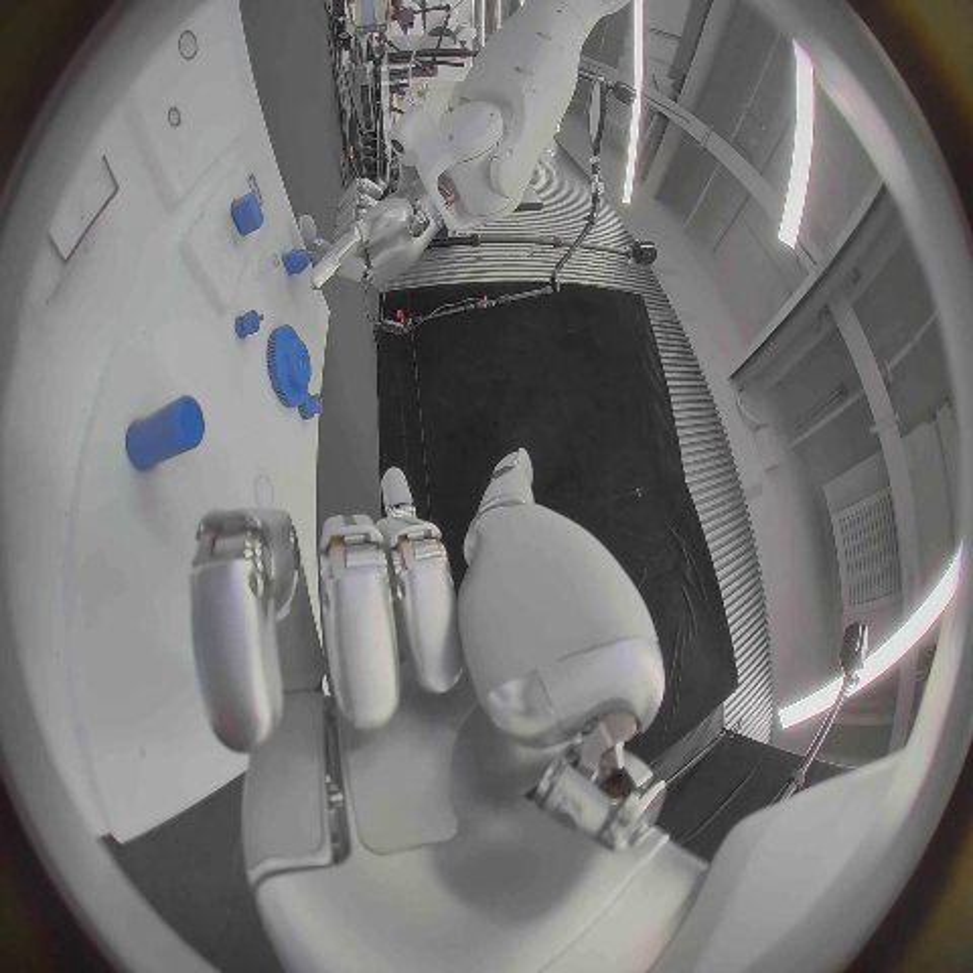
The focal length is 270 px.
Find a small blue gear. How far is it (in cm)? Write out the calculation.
Location: (288, 359)
Opposite edges: (289, 325), (289, 406)
Apparent size = 406 - 325 = 81 px
Real size ≈ 6.2 cm
Depth = focal length * real size / apparent size = 270 * 6.2 / 81 = 20.7 cm
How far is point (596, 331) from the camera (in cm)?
112.0
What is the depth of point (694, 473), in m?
1.12
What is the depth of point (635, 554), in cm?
95.7
